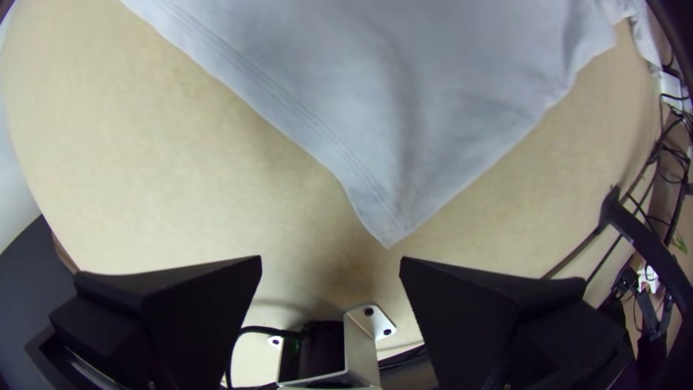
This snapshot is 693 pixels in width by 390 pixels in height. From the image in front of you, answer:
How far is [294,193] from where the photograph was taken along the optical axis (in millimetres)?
142

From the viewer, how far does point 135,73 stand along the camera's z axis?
0.339 ft

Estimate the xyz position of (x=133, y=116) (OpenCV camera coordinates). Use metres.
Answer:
(-0.127, -0.052, 0.116)

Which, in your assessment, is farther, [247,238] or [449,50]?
[247,238]

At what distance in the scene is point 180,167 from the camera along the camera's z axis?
13.4cm

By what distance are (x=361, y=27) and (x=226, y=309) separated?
13.4 centimetres

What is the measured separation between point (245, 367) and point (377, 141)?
0.31 meters

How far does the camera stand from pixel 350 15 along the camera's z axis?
3.83 inches

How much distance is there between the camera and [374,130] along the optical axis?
0.411 ft

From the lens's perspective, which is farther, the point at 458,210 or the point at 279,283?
the point at 279,283

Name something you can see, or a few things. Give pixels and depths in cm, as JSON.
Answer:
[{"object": "hem", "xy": [289, 100], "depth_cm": 11.8}]

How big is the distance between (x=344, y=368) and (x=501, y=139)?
0.18m

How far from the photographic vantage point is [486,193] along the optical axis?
143 millimetres

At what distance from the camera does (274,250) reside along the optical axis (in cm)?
16.2

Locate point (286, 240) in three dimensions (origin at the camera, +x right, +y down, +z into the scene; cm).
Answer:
(-2.9, 2.8, 15.8)

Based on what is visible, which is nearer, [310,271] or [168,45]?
[168,45]

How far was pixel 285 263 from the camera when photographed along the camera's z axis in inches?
6.58

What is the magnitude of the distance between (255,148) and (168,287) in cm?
9.5
